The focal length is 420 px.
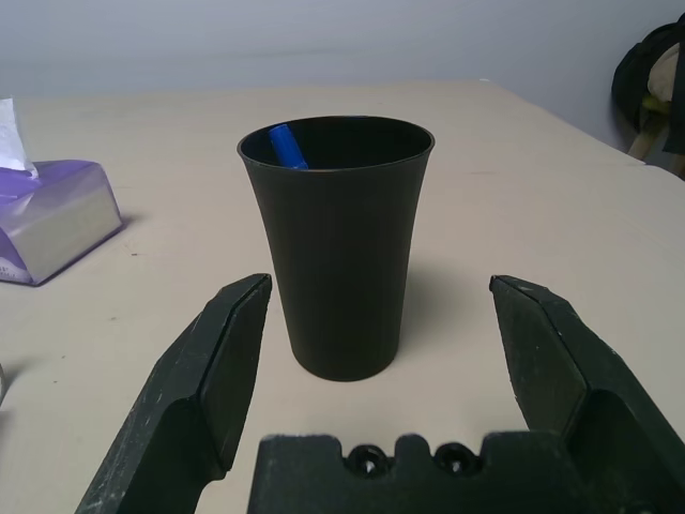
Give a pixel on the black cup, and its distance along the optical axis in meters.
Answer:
(339, 240), 0.171 meters

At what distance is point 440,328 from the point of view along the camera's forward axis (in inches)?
9.73

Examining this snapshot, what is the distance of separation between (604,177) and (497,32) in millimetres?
1114

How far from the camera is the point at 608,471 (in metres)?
0.074

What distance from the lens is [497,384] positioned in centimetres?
20.9

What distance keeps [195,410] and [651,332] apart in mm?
259

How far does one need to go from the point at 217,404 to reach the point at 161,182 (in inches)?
17.61

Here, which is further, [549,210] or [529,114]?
[529,114]

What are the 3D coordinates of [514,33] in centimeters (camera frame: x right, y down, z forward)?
(56.5, -70.1, 134.7)

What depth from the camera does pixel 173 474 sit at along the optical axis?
2.87 inches

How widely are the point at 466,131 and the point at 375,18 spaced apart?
0.852 metres

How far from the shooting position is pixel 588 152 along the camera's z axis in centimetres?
51.8

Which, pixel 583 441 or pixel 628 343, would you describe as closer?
pixel 583 441

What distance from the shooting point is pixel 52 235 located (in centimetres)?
31.3

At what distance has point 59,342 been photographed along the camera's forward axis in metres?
0.249

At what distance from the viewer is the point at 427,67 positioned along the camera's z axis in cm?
137.5

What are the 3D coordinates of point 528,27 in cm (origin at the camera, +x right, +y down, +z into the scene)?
(60.7, -71.9, 134.1)

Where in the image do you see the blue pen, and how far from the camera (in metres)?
(287,147), 0.202 metres
